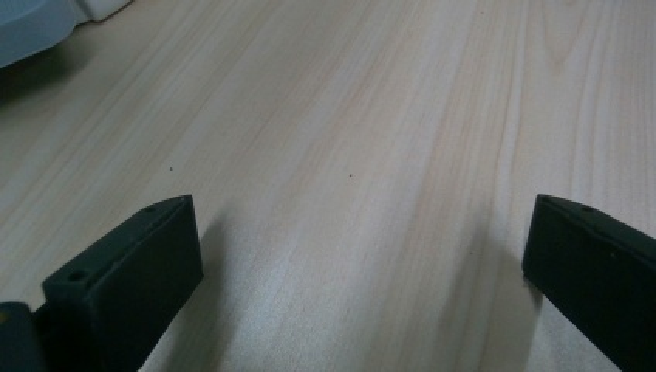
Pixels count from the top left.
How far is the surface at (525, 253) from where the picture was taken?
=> ~9.1 cm
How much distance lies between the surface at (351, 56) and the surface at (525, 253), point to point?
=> ~9.4 cm
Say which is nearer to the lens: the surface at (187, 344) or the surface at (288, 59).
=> the surface at (187, 344)
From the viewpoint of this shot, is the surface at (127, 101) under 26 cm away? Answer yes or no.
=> yes
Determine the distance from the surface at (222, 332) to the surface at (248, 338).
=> ~0.7 cm
